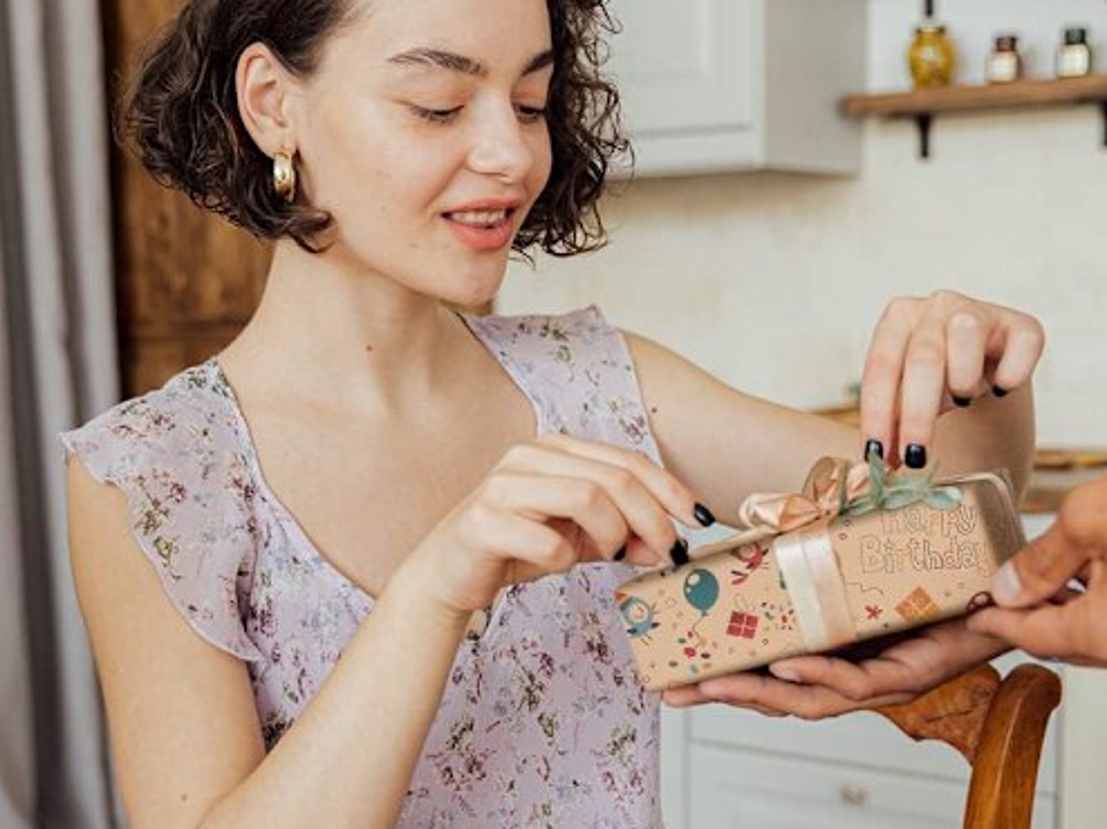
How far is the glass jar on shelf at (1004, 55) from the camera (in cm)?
258.2
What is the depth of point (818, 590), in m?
0.935
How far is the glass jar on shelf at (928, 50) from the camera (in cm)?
264.3
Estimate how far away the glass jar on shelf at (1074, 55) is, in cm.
251.2
